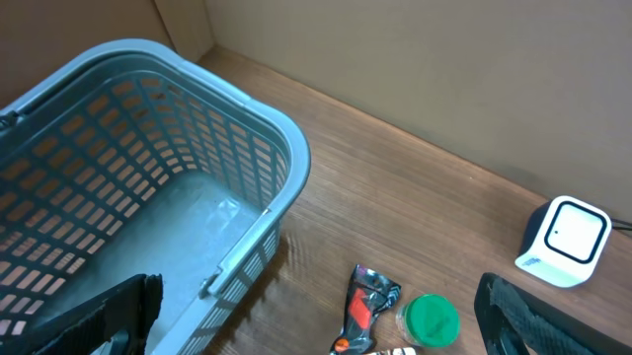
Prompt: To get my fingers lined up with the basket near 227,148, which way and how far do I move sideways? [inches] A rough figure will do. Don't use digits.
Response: Left by five inches.

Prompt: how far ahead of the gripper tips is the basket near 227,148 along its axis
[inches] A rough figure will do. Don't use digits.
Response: Fourteen inches.

